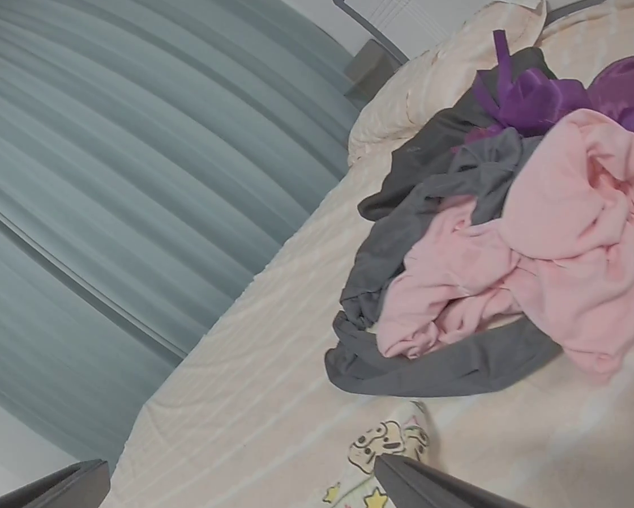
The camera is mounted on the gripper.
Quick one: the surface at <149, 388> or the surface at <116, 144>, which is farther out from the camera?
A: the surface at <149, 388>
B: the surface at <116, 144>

A

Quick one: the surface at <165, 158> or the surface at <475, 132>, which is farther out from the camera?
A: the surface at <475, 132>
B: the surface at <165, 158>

B

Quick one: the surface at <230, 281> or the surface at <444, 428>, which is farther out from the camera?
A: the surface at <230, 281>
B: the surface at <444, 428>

A

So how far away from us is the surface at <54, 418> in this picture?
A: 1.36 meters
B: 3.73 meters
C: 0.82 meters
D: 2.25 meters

A

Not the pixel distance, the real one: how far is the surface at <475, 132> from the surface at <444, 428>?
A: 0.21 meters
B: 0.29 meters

B

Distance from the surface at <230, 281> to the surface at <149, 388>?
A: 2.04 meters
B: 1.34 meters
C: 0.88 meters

C

